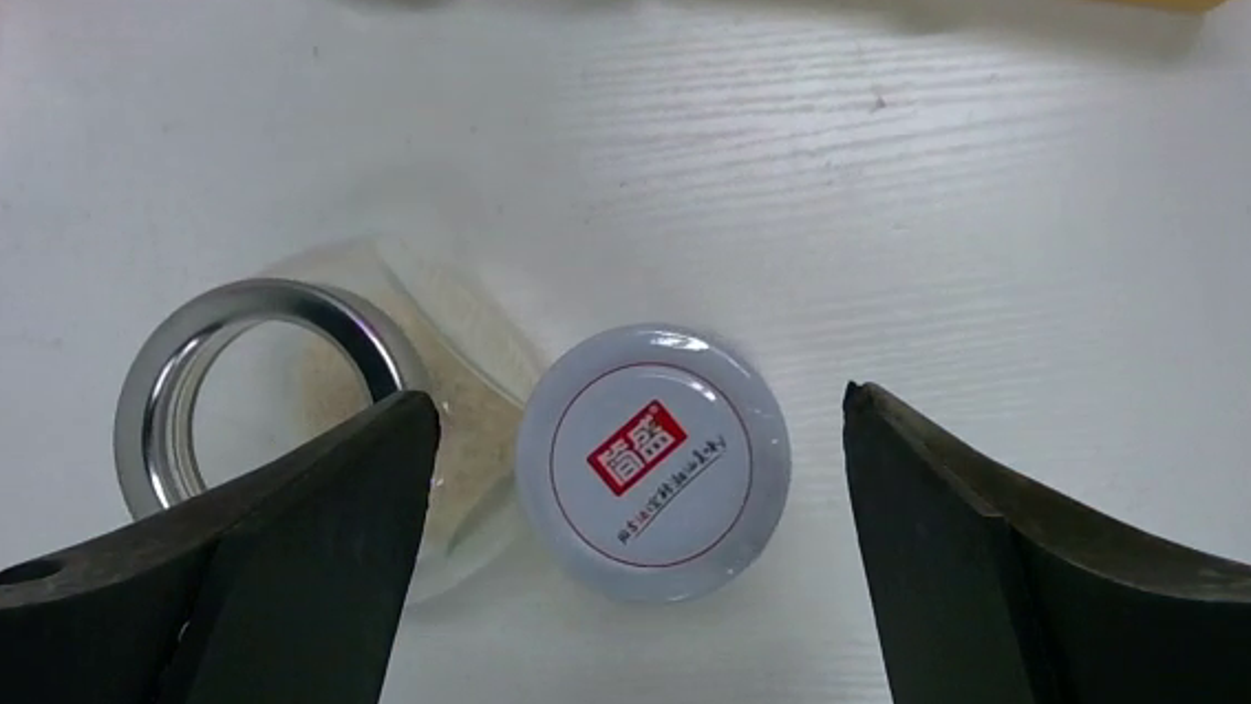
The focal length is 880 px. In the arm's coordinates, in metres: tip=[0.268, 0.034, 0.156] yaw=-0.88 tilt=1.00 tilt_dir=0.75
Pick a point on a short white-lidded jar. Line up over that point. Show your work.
Short white-lidded jar: at (651, 438)
Spot straight below the gripper: (662, 402)
Offset right in the picture ≈ -0.003 m
Offset up in the picture ≈ -0.008 m
Picture right, in the arm's axes = (cos(yaw), sin(yaw)) = (cos(-0.88), sin(-0.88)) = (0.637, -0.771)
Picture up, in the arm's axes = (-sin(yaw), cos(yaw)) = (0.771, 0.637)
Move = offset right · picture right + offset up · picture up = -0.003 · (0.637, -0.771) + (-0.008) · (0.771, 0.637) = (-0.008, -0.003) m
Goal = tip + move = (0.268, 0.034) + (-0.008, -0.003) = (0.260, 0.031) m
Distance to move = √((-0.008)² + (-0.003)²) = 0.009 m
Lined up before the move (within 0.02 m)? 0.009 < 0.02, so yes
